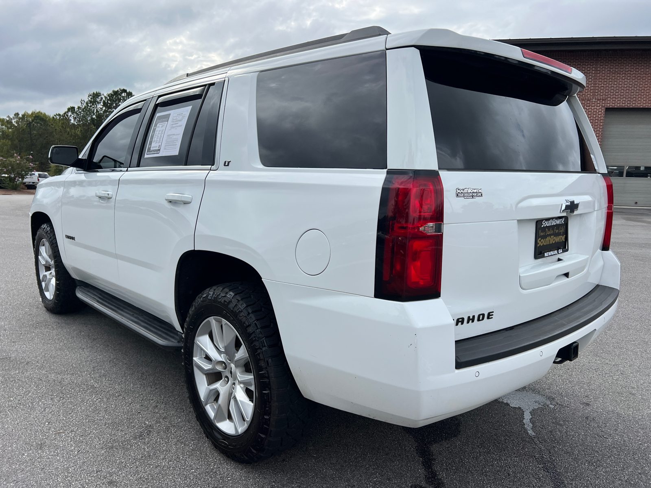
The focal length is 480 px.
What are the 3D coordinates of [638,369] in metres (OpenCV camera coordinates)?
(2.31, 0.93, 3.53)

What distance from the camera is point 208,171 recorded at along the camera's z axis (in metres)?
2.51

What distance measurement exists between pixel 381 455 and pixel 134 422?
4.56ft

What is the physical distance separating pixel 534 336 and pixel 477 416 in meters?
1.01

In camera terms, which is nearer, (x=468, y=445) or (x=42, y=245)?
(x=468, y=445)

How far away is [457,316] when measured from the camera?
1848mm

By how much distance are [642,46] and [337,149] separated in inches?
832

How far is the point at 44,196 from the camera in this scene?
4.39m

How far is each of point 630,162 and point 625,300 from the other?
1770 cm

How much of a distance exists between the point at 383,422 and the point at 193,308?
1275mm

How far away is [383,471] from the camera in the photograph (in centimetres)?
230

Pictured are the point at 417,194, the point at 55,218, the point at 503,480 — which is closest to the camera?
the point at 417,194

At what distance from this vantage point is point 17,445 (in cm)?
245

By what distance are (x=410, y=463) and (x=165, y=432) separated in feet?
4.34

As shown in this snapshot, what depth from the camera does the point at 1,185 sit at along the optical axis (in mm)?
31359

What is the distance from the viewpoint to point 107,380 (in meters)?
3.22

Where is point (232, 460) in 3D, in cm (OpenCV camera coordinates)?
(-46, 107, 237)

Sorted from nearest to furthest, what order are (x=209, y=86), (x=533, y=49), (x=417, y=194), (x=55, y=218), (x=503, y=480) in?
(x=417, y=194) → (x=503, y=480) → (x=209, y=86) → (x=55, y=218) → (x=533, y=49)

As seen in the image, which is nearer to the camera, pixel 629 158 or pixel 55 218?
pixel 55 218

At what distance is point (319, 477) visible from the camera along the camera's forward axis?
7.40ft

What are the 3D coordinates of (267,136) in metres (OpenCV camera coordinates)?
(-0.28, -0.52, 2.31)

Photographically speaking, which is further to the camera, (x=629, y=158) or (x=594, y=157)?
(x=629, y=158)

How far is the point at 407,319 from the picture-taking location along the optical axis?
169 centimetres
